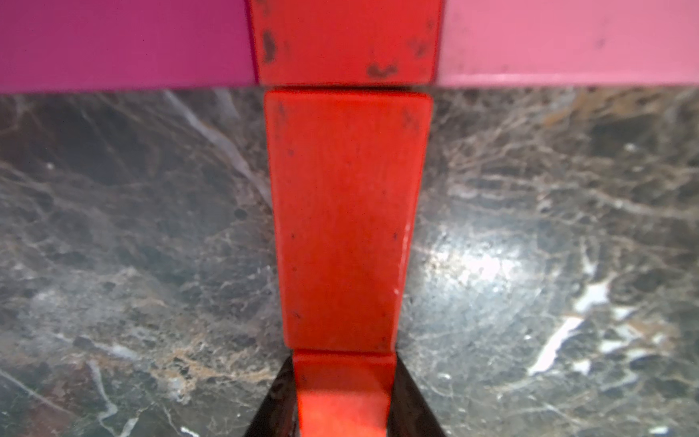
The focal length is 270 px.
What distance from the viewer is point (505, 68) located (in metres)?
0.044

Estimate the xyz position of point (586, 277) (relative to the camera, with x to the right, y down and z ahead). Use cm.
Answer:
(6.7, 1.6, 7.8)

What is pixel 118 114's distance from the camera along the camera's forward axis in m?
0.062

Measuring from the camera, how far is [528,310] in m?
0.084

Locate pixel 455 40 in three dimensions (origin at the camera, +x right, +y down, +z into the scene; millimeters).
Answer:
(17, -26, 43)

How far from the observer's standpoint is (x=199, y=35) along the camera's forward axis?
43 mm

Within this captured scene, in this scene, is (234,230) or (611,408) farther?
(611,408)

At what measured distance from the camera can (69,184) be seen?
69 millimetres

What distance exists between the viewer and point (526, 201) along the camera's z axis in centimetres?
6.9

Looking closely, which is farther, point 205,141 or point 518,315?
point 518,315

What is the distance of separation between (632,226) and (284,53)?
0.092m

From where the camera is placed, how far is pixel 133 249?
0.077 m

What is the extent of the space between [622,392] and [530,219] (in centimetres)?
8.2

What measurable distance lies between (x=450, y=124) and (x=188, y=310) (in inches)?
3.67

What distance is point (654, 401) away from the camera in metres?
0.101

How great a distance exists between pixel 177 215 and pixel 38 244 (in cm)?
4.7

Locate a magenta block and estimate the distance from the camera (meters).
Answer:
(106,34), 0.043 meters

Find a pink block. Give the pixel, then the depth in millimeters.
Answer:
(587,30), 42 millimeters

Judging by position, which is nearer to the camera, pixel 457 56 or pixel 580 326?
pixel 457 56

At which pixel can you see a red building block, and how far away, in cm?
[343,405], 8.1 cm
